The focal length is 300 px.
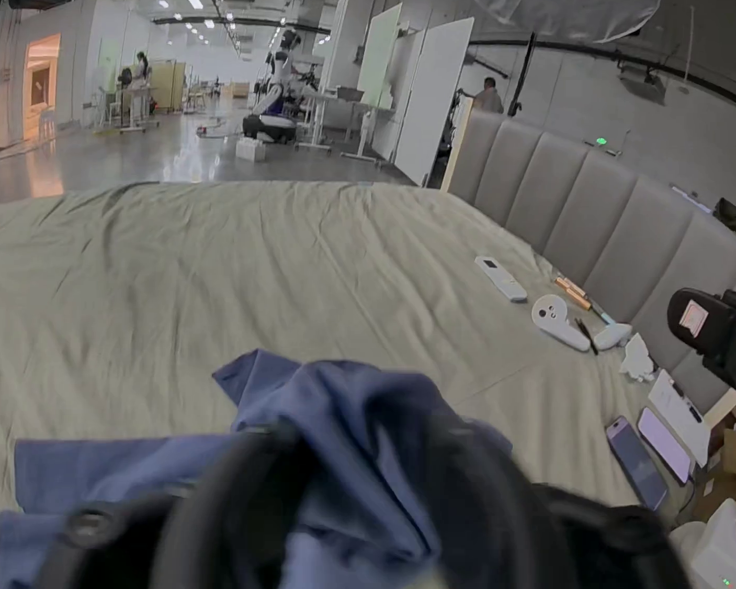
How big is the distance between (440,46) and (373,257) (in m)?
2.95

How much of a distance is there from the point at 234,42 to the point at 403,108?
4639mm

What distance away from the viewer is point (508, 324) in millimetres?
464

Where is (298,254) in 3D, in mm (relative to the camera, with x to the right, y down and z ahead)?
(-118, -69, 498)

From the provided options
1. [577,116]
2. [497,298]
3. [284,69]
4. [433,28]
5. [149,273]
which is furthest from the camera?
[577,116]

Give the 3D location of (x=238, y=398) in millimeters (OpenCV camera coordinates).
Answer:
(-124, 101, 260)

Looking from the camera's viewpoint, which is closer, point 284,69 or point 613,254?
point 613,254

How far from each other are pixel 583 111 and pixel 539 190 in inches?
272.92

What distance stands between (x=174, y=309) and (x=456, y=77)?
8.988 feet

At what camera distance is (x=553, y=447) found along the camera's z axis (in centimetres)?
28.4

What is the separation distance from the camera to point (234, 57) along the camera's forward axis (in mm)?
4538

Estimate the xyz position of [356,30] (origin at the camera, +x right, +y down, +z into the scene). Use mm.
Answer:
(-195, -4693, 3928)

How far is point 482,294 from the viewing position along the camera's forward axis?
1.719ft

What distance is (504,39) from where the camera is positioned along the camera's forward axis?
5359 millimetres

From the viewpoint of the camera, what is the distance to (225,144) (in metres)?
3.12

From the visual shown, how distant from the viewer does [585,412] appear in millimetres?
333

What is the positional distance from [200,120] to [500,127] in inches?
219.20

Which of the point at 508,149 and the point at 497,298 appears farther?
the point at 508,149

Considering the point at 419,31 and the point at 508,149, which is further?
the point at 419,31

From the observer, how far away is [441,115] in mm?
2346

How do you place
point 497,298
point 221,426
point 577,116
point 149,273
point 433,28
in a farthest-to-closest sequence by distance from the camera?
point 577,116 → point 433,28 → point 497,298 → point 149,273 → point 221,426

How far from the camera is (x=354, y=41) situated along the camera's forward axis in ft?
13.27

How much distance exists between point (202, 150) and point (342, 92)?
5.973 ft
